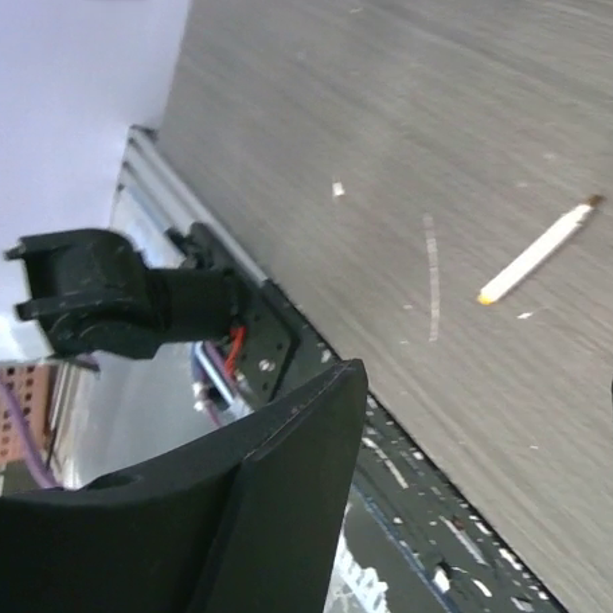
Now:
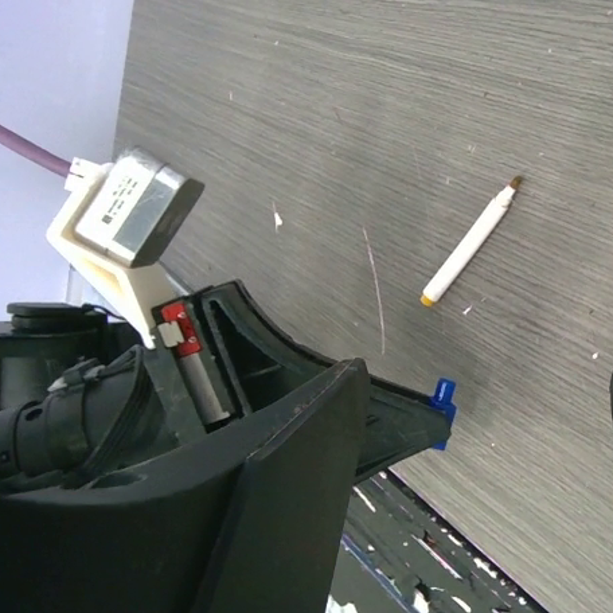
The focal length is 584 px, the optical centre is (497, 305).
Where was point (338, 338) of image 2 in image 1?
[387, 317]
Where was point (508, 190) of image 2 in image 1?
[584, 207]
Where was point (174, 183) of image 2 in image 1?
moved
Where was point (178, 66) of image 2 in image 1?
[247, 14]
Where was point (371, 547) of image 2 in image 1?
[398, 520]
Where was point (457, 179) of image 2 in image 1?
[531, 185]
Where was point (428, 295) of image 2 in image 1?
[486, 293]
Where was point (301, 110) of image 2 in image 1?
[375, 85]
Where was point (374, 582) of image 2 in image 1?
[397, 553]
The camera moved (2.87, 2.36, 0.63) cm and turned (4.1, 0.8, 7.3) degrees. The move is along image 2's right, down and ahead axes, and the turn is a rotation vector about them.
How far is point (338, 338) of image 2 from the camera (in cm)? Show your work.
In image 1: (387, 317)
Lens distortion: small
With the camera's turn undone = (387, 317) rotated by (-4.1, -0.8, -7.3) degrees = (383, 373)
Shift in x = 383 − 338 = 45 px
Pixels from centre = 383 − 497 = -114 px
Depth = (focal length × move right − pixels from centre × move ahead) / shift = (584 × 2.87 − (-114) × 0.63) / 45 = (1676.08 − (-71.82)) / 45 = 1747.9 / 45 = 38.8 cm
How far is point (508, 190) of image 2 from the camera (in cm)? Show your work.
In image 1: (584, 207)
Lens distortion: small
With the camera's turn undone = (584, 207) rotated by (-4.1, -0.8, -7.3) degrees = (565, 240)
Shift in x = 565 − 508 = 57 px
Pixels from centre = 565 − 497 = 68 px
Depth = (focal length × move right − pixels from centre × move ahead) / shift = (584 × 2.87 − 68 × 0.63) / 57 = (1676.08 − 42.84) / 57 = 1633.24 / 57 = 28.7 cm
